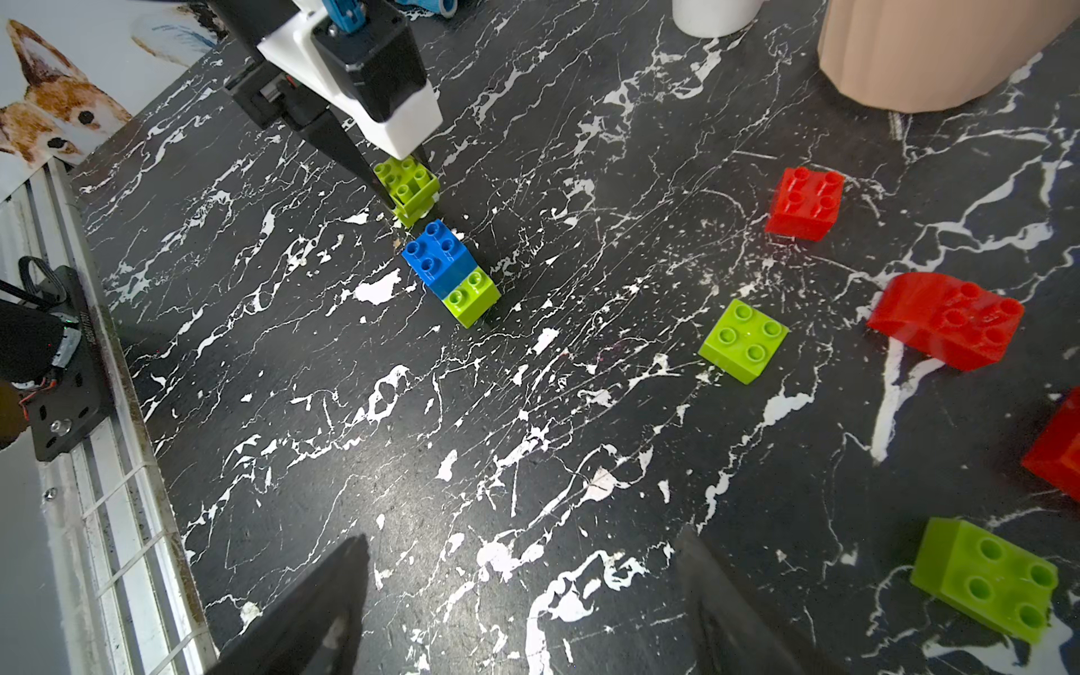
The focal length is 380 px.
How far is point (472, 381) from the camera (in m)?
0.258
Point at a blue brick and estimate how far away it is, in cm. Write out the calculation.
Position in the image: (440, 259)
Edge pixels: (418, 237), (461, 282)
Size in the image = √((461 − 418)² + (282 − 237)²) = 62 px
Real size ≈ 3.7 cm
Depth = focal length × real size / size in the image = 380 × 3.7 / 62 = 22.7 cm
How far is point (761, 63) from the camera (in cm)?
28.6
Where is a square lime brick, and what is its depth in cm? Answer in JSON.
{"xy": [744, 338], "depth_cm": 20.8}
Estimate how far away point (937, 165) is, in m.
0.234
